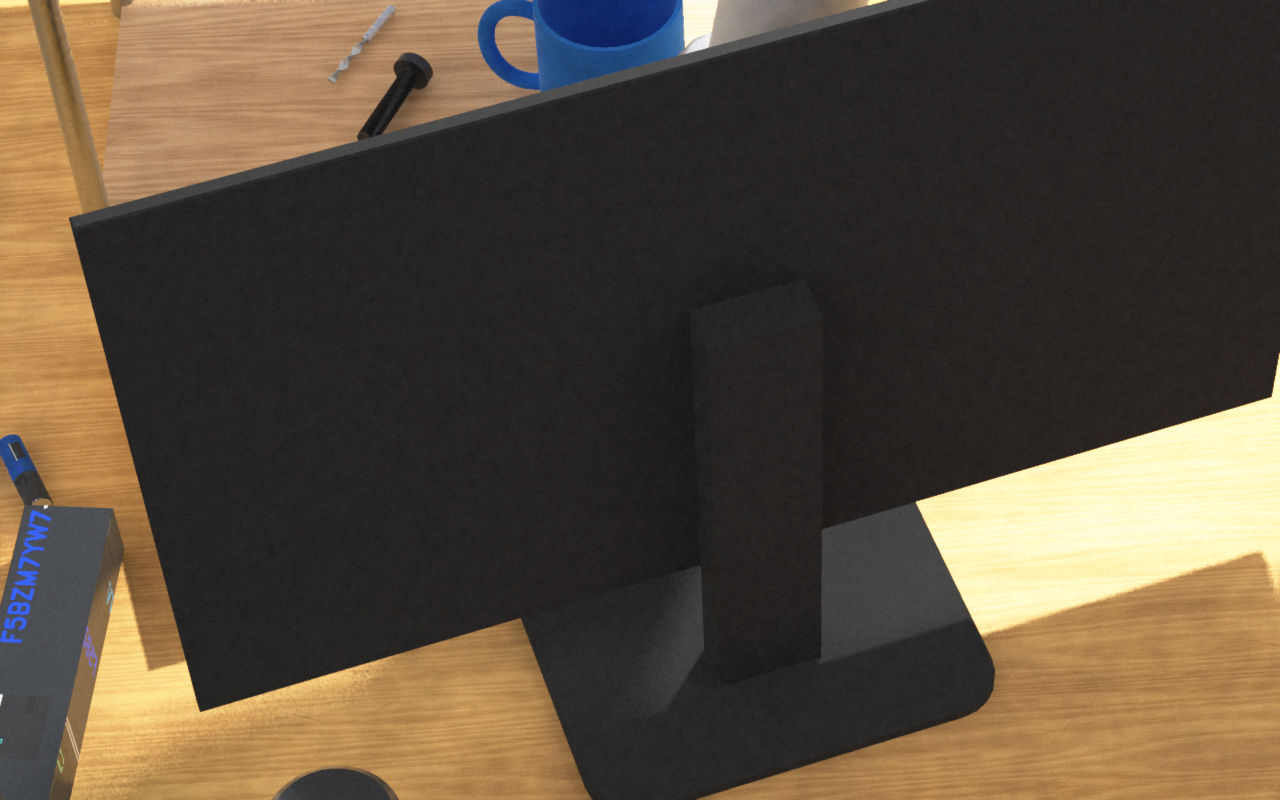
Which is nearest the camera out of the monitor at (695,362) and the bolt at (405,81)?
monitor
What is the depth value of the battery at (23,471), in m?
1.76
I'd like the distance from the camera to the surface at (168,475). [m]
1.44
